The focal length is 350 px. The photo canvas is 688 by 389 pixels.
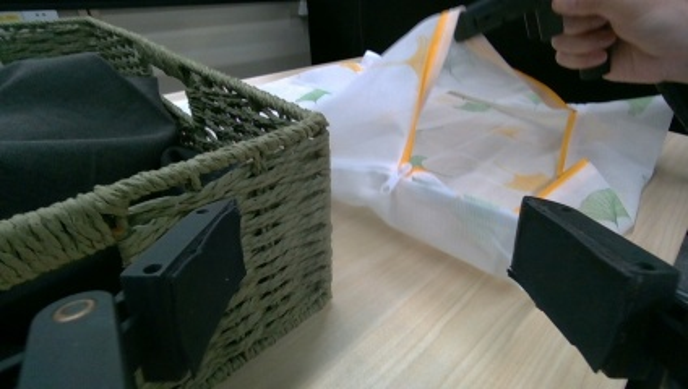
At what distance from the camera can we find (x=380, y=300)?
221mm

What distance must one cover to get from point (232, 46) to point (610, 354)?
173.5 cm

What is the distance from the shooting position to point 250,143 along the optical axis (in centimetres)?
13.5

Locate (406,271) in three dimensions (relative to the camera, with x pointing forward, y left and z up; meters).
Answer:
(0.239, -0.042, -0.052)

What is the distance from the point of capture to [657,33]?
0.269 metres

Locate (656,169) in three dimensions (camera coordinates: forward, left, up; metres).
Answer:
(0.365, -0.326, 0.027)

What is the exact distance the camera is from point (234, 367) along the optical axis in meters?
0.179

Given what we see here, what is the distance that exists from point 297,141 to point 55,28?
1.225 ft

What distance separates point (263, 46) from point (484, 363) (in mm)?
1724

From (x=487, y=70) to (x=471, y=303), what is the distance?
9.10 inches

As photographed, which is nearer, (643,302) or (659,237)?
(643,302)

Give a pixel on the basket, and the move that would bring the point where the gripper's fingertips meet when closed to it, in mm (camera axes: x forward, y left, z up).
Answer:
[268, 193], offset (34, 41, 8)

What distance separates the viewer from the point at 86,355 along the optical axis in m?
0.051

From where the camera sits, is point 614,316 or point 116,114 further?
point 116,114

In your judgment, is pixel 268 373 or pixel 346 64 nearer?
pixel 268 373

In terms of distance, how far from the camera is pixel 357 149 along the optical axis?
0.278 meters

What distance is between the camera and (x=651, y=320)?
0.206 ft

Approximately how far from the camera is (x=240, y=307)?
166 mm
